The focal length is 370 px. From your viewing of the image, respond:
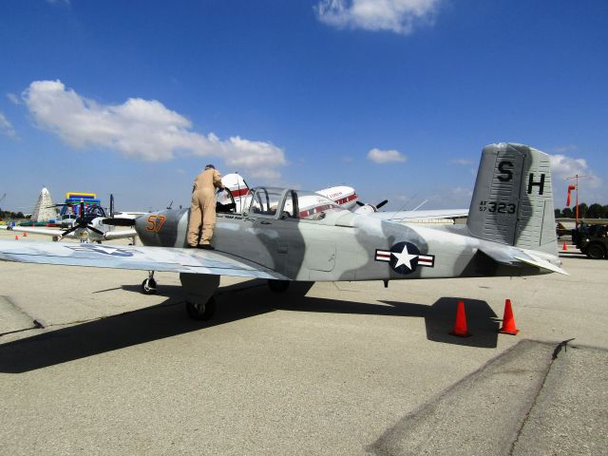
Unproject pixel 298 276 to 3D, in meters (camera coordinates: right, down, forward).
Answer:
(-0.09, 0.85, 6.45)

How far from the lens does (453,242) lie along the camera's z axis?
19.7ft

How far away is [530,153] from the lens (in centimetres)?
568

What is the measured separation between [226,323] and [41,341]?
248cm

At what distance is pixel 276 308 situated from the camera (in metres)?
7.19

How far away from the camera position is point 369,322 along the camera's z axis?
6.18 m

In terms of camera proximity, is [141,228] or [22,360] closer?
[22,360]

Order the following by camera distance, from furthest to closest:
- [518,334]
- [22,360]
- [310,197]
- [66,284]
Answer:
[66,284], [310,197], [518,334], [22,360]

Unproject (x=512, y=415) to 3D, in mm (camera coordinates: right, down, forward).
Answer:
(1789, 1610, 3197)

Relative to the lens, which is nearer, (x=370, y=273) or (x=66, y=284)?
(x=370, y=273)

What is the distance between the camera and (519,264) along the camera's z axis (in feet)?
17.5

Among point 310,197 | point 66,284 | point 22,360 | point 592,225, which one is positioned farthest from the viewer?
point 592,225

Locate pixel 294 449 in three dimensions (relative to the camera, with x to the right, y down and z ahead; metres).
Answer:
(-0.07, 1.59, 2.67)

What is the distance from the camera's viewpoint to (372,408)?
3285mm

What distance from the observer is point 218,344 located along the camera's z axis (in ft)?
16.3

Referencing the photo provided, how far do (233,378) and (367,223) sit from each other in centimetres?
353

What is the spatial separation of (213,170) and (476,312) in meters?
5.62

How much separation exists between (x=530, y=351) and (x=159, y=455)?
4.55m

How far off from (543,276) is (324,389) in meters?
11.1

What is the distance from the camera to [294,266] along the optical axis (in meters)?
6.45

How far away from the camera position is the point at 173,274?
36.8ft

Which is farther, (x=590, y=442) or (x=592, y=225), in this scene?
(x=592, y=225)

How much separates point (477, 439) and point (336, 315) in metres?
3.86
